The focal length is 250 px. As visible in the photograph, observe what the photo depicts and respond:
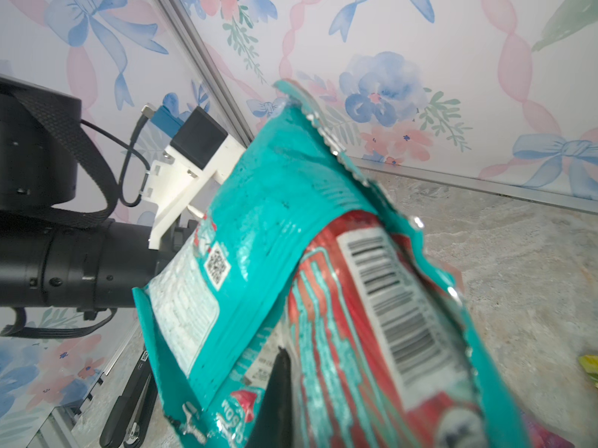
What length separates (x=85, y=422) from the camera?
486 millimetres

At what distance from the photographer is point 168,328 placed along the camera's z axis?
0.366ft

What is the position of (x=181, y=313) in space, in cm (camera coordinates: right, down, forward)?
(-5.1, 3.6, 10.9)

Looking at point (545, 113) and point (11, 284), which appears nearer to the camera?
point (11, 284)

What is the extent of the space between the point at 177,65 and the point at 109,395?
65.7 centimetres

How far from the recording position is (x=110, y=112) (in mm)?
477

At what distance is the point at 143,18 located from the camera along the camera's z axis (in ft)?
1.582

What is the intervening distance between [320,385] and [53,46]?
58.9 cm

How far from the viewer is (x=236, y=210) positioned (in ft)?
0.321

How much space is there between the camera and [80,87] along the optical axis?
0.431 meters

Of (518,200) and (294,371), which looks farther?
(518,200)

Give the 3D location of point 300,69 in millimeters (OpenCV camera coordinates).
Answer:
(3, -286, 498)

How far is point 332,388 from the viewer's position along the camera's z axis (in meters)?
0.061

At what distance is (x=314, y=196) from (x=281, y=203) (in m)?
0.012

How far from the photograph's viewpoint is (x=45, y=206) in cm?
14.8

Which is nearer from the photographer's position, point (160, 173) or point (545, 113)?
point (160, 173)

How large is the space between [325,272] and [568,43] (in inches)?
17.24

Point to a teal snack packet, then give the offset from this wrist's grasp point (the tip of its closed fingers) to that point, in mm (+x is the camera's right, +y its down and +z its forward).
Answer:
(267, 248), offset (-10, -43, -11)
